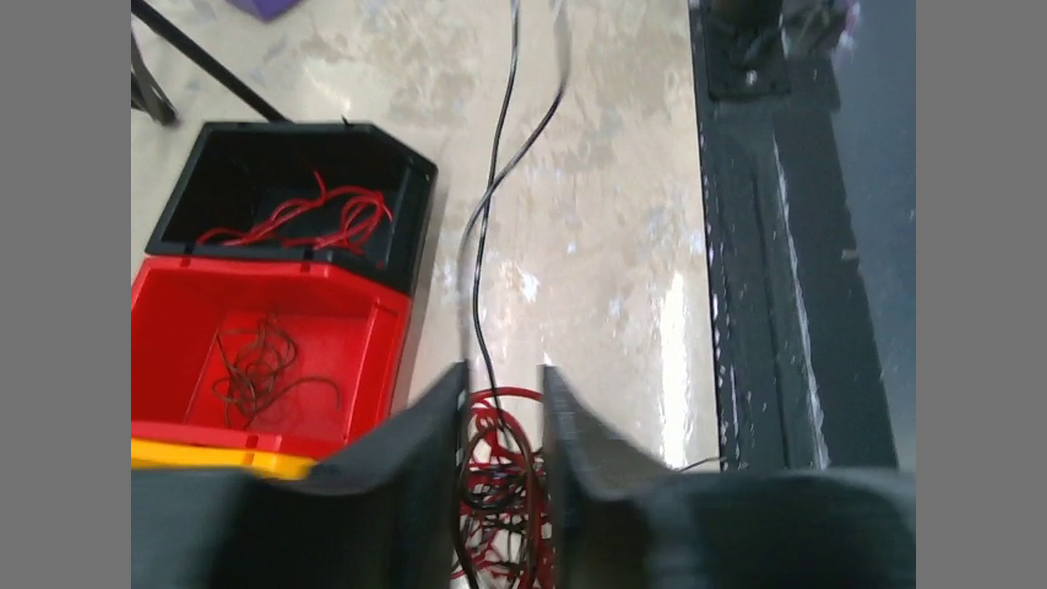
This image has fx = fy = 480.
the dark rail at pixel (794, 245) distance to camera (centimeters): 37
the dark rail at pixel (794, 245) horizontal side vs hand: right
